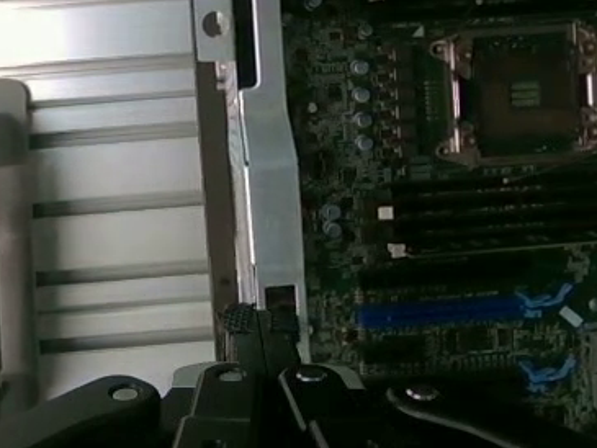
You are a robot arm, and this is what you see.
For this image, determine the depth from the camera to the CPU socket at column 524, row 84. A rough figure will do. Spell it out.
thirty-five centimetres
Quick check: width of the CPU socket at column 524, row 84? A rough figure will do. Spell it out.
eight centimetres
